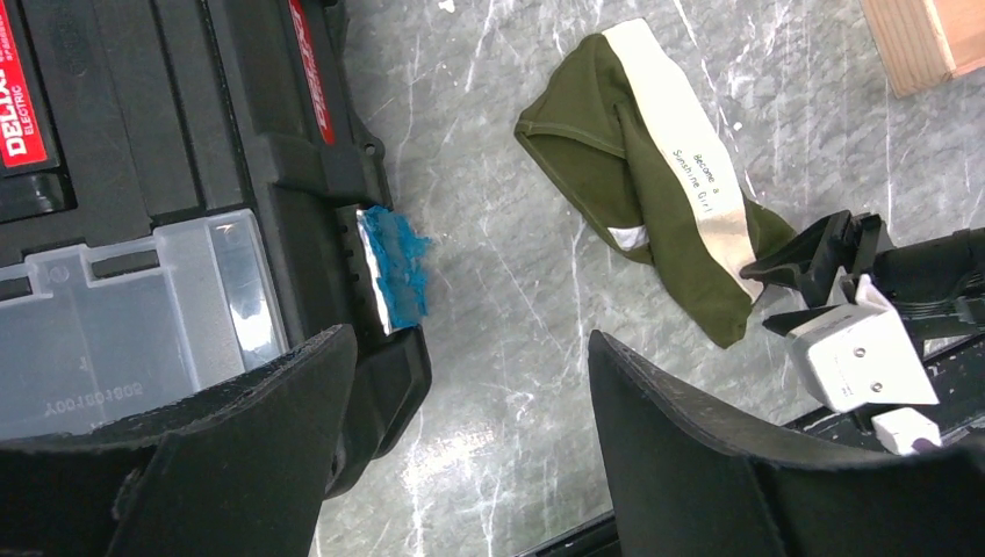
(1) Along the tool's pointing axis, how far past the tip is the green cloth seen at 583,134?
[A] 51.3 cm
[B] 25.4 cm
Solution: [B] 25.4 cm
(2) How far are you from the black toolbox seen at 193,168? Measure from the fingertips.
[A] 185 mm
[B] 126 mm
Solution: [B] 126 mm
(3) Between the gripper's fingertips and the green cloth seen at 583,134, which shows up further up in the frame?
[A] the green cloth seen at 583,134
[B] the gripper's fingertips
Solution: [A] the green cloth seen at 583,134
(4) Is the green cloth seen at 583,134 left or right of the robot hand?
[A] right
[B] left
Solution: [A] right
